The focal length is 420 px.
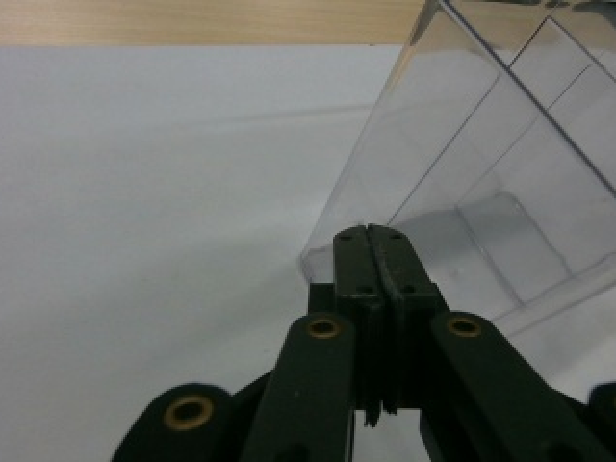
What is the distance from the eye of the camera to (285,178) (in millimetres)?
176

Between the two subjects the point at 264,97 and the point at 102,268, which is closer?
the point at 102,268

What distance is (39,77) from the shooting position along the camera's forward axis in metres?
0.170

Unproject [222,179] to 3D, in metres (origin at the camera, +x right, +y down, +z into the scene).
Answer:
(-0.034, -0.020, 0.167)

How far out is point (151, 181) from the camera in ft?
0.516

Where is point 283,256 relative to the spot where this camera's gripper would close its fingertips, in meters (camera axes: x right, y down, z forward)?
(-0.026, 0.003, 0.043)

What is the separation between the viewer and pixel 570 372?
0.528ft

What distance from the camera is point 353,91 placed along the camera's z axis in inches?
8.82

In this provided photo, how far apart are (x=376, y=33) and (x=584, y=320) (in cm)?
24.0

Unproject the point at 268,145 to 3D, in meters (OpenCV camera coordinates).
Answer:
(-0.017, -0.038, 0.184)

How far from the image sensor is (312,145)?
19.2 cm

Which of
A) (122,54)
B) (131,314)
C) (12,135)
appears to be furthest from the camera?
(122,54)

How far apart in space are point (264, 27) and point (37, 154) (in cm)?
17.2

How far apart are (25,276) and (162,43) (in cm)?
15.8

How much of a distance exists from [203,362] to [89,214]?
63mm

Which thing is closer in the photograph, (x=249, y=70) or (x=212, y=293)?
(x=212, y=293)

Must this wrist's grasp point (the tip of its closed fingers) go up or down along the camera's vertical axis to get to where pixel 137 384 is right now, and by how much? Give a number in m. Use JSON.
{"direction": "down", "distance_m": 0.036}

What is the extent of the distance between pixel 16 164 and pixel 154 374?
88 millimetres

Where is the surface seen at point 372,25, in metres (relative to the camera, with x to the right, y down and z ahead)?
(0.049, -0.156, 0.314)

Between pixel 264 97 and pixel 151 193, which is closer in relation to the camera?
pixel 151 193

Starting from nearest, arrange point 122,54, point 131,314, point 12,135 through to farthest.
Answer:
1. point 131,314
2. point 12,135
3. point 122,54

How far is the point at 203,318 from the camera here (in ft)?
0.440

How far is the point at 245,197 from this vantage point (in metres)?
0.165

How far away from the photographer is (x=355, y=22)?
310 millimetres

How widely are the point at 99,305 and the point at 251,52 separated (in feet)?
0.492

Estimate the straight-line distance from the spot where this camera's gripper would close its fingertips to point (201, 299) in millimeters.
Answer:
60

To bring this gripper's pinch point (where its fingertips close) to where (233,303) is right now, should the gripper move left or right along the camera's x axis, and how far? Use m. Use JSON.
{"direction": "left", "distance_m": 0.041}
